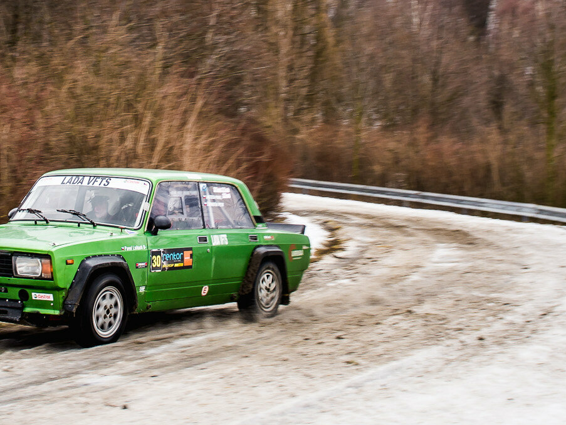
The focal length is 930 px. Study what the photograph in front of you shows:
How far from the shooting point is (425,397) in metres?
7.09

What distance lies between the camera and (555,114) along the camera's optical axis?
102 feet

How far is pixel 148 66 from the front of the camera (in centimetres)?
1753

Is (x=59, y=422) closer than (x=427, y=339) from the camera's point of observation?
Yes

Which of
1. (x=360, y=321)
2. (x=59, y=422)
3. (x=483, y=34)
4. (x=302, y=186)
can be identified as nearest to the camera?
(x=59, y=422)

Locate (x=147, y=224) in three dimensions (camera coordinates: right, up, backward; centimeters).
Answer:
(-137, -13, -969)

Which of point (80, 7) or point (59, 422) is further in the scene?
point (80, 7)

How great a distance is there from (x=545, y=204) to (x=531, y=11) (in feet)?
39.1

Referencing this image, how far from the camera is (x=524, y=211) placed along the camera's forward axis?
85.1ft

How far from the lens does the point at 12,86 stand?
14988 mm

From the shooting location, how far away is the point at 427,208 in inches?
1209

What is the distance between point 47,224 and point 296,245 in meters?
3.32

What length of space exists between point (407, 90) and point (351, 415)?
36.1 m

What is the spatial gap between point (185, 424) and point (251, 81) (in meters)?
19.1

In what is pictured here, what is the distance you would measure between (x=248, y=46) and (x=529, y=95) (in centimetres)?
1221

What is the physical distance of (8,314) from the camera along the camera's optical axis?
8.58 meters

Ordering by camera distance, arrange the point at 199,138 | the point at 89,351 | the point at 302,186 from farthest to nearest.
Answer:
the point at 302,186
the point at 199,138
the point at 89,351

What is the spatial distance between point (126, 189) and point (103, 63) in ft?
22.9

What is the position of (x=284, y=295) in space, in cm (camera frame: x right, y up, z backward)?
(3, -102, -1151)

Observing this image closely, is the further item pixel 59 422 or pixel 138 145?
pixel 138 145

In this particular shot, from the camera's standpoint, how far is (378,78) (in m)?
42.1

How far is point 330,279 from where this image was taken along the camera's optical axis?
14.4 meters

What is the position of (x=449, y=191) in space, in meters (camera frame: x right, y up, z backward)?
(6.33, 0.79, -35.34)
